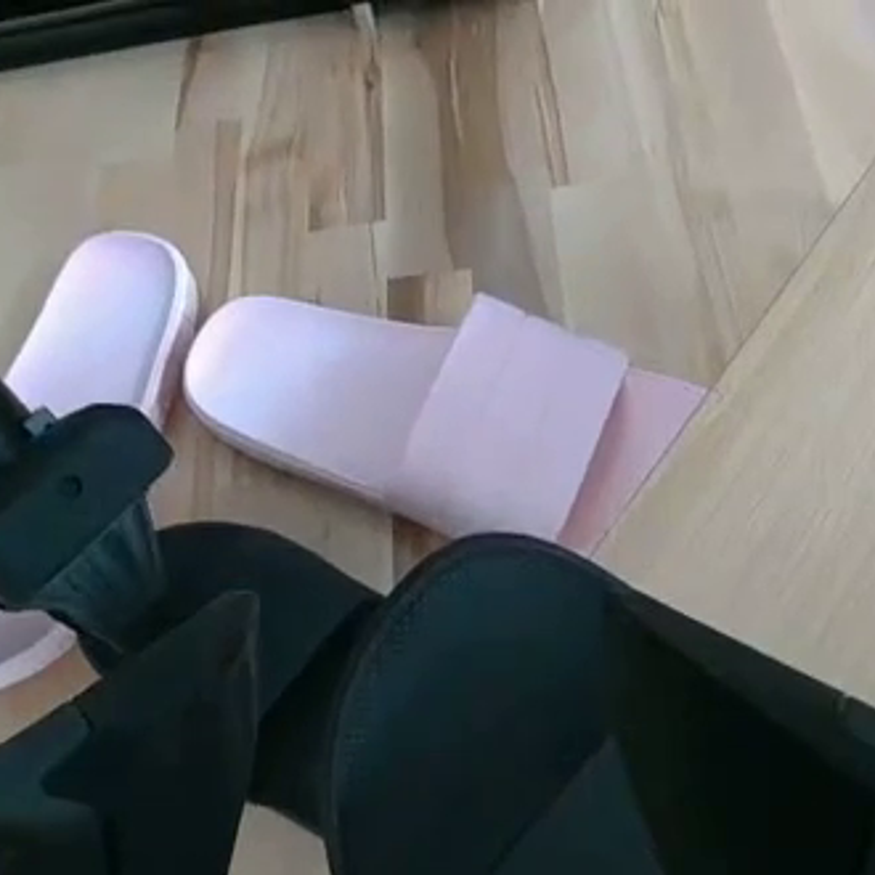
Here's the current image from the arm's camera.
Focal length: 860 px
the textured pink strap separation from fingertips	243 millimeters
